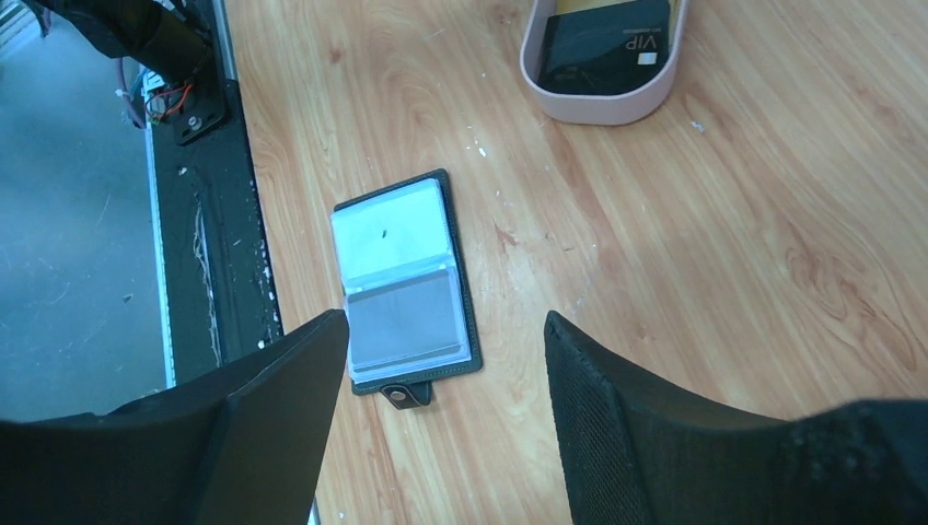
[request] How far is the pink tray at (571, 108) displaced sideways from the gripper fingers? Round it. Don't use digits.
[reply] eight centimetres to the right
[request] How far in front of the end effector tip, along its axis, is the pink tray at (571, 108)? Round it. Don't use digits.
[reply] twenty centimetres
